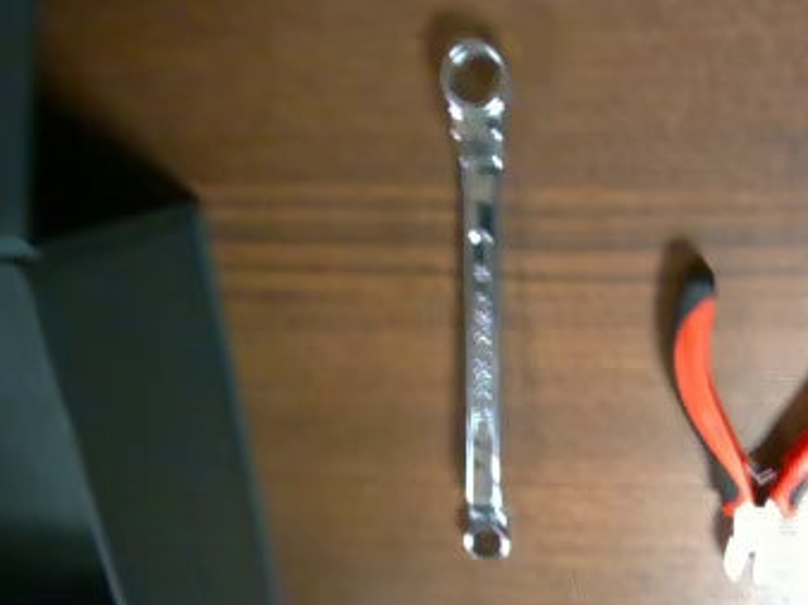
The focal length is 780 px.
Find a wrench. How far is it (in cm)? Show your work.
Position in the image: (481, 297)
Opposite edges: (474, 39), (476, 555)
Apparent size = √((476 - 474)² + (555 - 39)²) = 516 px
True size ≈ 16.5 cm
Depth = focal length × true size / apparent size = 780 × 16.5 / 516 = 24.9 cm
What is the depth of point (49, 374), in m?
0.18
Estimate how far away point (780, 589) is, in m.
0.28
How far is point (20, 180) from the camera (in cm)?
16.6
